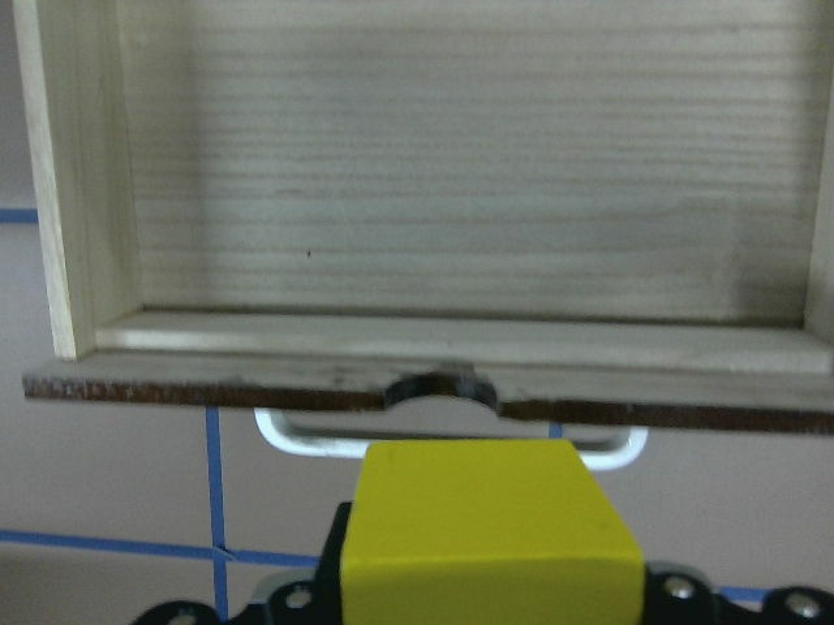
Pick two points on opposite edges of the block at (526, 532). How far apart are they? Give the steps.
Actual size: about 5.3 cm
Edge pixels: (347, 532), (630, 532)
Size in pixels = 630 - 347 = 283 px
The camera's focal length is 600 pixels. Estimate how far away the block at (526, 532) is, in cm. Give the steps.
Depth = focal length * actual size / size in pixels = 600 * 5.3 / 283 = 11.2 cm
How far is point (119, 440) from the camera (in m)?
0.423
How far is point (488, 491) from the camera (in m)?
0.127
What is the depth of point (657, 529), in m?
0.402
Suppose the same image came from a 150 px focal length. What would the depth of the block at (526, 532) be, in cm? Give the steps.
Depth = focal length * actual size / size in pixels = 150 * 5.3 / 283 = 2.8 cm
